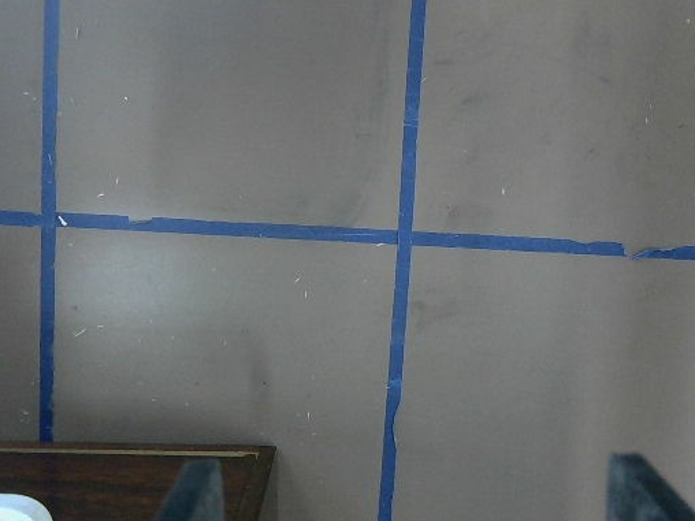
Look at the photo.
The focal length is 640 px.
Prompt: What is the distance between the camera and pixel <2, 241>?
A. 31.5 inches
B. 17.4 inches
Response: B

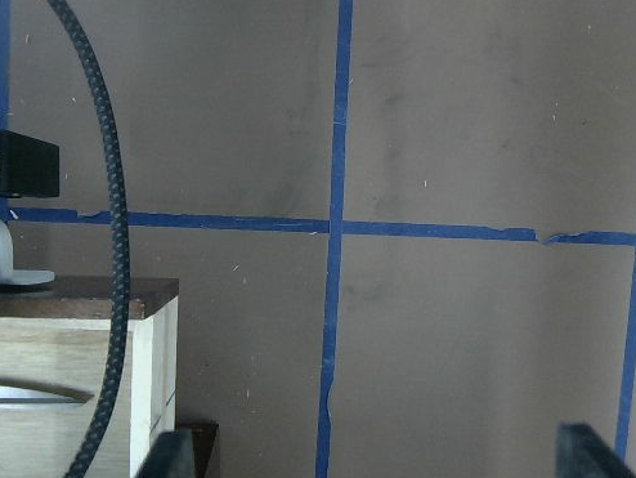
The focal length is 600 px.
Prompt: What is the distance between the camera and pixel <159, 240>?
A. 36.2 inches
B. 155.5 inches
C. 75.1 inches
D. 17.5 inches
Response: D

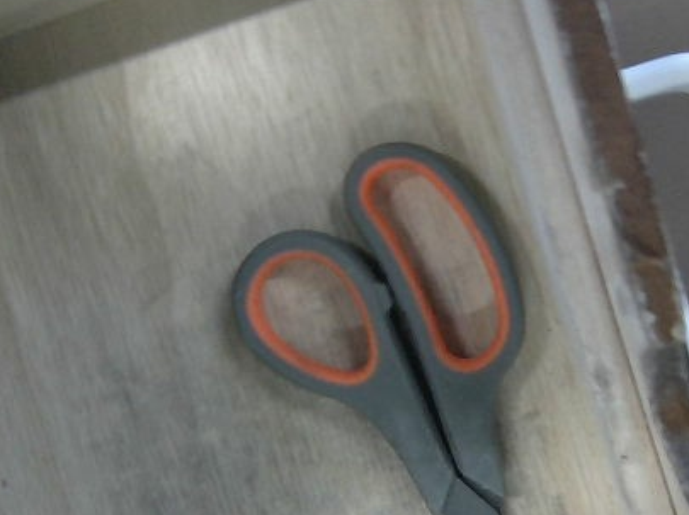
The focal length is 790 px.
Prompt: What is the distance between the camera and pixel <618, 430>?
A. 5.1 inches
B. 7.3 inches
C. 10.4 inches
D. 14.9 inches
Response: B

